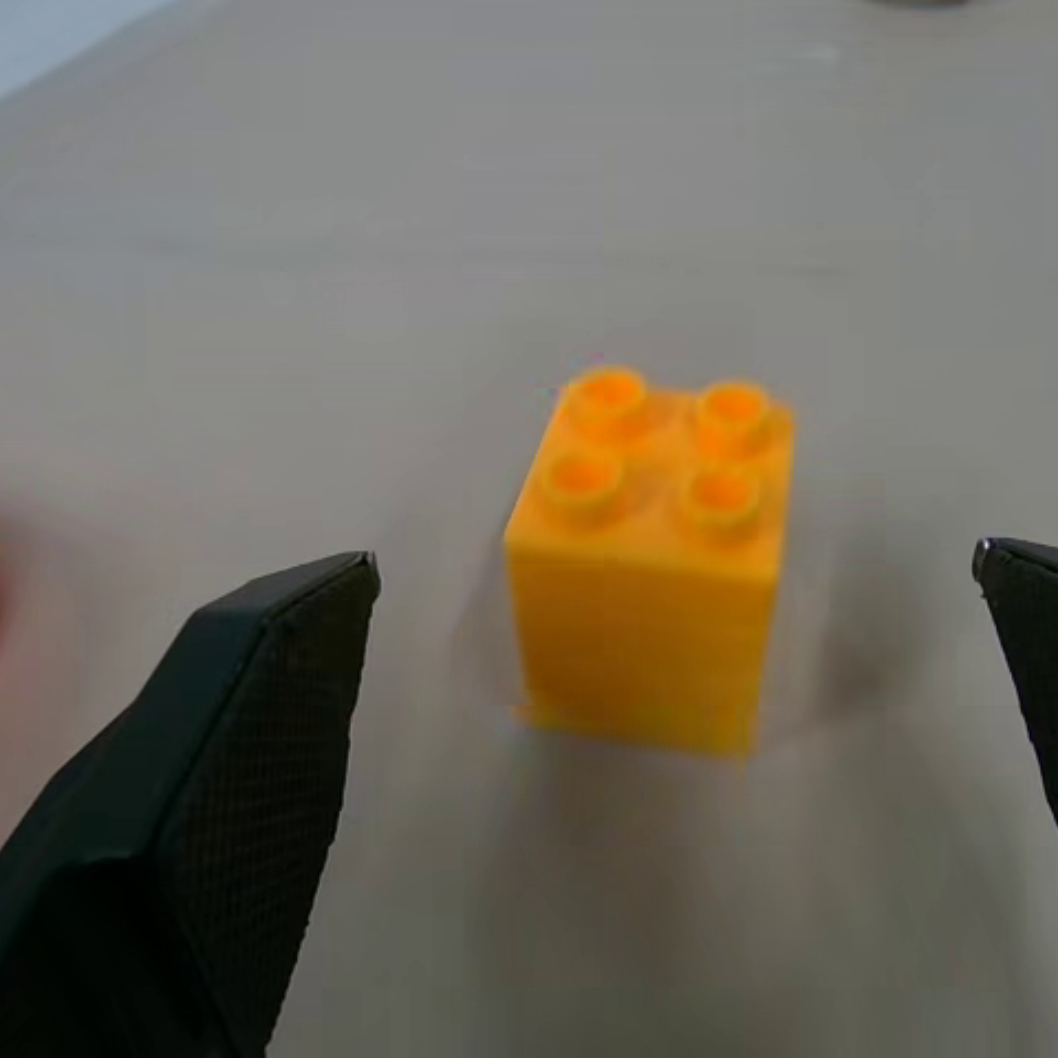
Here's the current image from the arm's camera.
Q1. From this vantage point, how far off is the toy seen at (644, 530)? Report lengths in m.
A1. 0.104

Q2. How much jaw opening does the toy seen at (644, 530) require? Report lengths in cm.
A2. 3.3

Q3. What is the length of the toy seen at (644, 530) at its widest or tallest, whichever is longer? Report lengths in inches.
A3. 1.9

